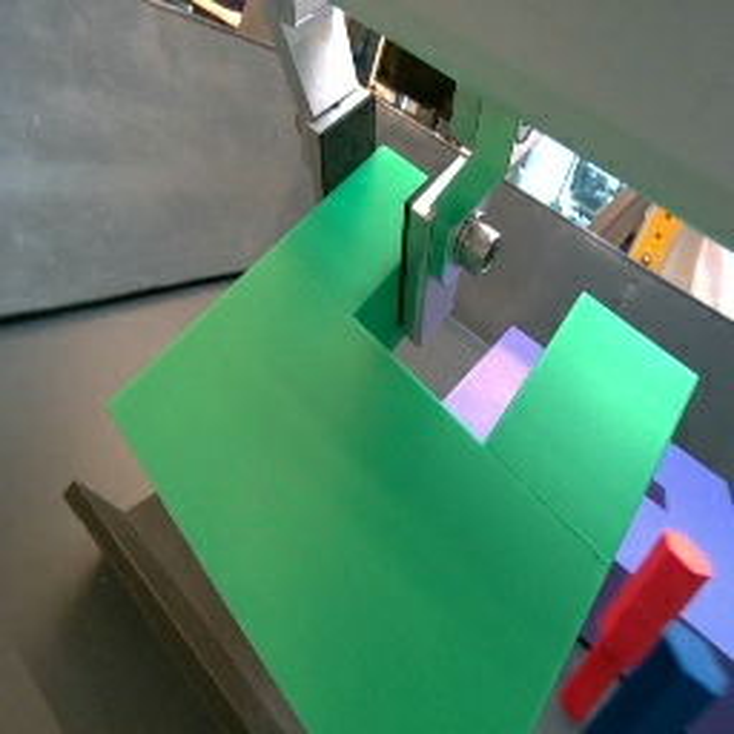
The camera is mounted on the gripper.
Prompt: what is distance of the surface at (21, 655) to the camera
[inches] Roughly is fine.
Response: 7

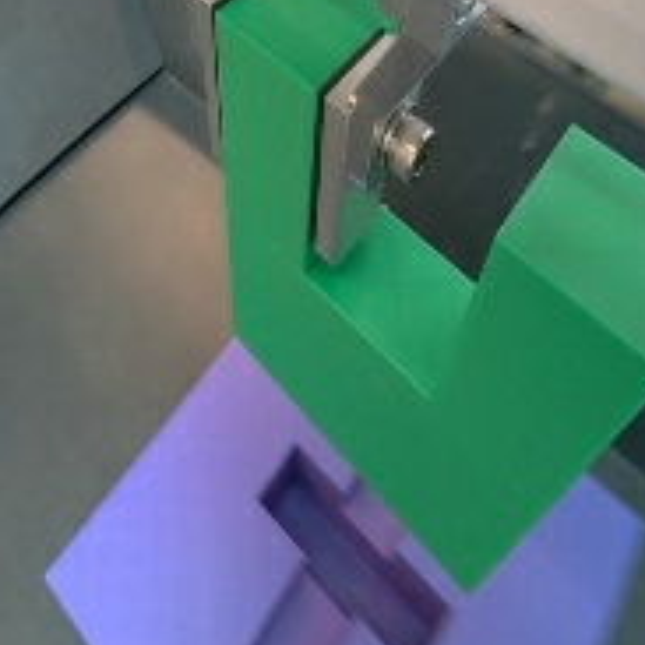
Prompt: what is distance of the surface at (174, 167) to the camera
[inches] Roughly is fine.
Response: 18

